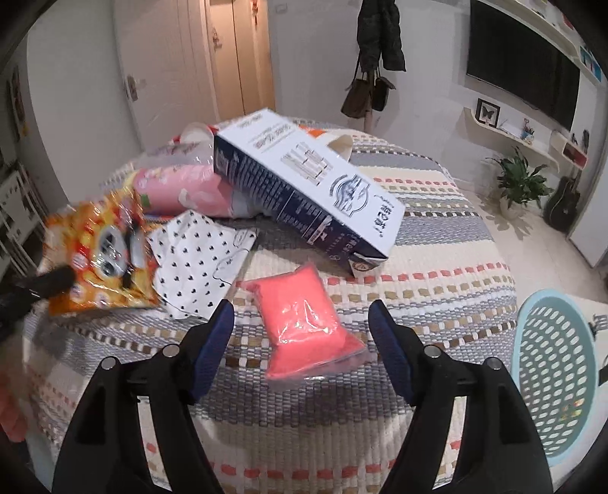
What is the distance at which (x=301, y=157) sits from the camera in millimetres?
147

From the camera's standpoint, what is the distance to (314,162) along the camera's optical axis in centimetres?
14.9

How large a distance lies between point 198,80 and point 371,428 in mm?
2420

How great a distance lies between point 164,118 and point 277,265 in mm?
1885

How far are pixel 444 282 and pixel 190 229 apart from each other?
20.0 centimetres

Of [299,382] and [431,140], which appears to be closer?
[299,382]

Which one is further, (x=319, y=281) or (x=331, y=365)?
(x=319, y=281)

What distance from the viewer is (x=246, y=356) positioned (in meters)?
0.126

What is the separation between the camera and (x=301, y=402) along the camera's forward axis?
0.108 m

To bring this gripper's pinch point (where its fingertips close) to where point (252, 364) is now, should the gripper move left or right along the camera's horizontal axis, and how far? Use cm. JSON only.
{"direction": "left", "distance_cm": 3.0}

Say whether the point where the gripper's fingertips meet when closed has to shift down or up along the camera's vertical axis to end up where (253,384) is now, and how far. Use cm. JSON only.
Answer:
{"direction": "down", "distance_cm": 4.2}

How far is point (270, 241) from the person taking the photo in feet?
0.616

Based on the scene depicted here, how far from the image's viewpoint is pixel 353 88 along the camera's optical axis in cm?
108.5

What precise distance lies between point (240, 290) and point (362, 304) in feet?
0.274

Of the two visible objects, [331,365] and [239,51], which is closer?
[331,365]

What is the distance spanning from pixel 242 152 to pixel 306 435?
16.8 centimetres

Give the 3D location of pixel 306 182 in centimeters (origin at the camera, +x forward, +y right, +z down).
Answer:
(13.8, 0.3, -3.9)

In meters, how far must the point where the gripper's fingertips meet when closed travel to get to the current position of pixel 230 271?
0.061

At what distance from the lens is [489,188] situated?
1.424 m

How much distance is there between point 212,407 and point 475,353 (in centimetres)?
17.2

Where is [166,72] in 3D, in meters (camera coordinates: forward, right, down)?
(1.178, -1.037, -1.334)

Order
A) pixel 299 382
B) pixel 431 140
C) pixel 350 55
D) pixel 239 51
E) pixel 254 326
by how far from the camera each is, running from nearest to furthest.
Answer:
pixel 299 382
pixel 254 326
pixel 350 55
pixel 431 140
pixel 239 51

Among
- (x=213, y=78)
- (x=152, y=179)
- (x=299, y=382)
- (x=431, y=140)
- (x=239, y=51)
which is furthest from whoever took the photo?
(x=239, y=51)

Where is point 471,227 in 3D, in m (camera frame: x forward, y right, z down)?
(0.192, 0.171, -0.019)

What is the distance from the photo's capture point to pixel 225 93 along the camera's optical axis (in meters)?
2.381

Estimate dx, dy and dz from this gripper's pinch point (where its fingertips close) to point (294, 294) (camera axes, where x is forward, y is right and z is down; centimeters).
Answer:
(-0.6, -0.5, -1.1)

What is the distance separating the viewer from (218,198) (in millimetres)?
169
